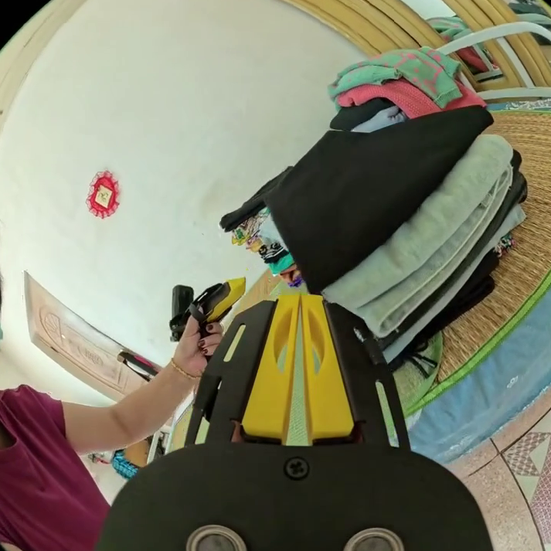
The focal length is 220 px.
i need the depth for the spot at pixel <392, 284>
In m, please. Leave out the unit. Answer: 0.198
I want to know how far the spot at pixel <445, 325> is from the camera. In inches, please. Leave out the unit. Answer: 9.8
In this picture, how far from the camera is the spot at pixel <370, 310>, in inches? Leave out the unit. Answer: 8.1
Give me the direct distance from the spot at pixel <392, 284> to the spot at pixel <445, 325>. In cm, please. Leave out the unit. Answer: 15.3
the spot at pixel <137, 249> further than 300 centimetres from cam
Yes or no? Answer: no
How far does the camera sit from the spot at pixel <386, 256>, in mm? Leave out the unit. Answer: 208
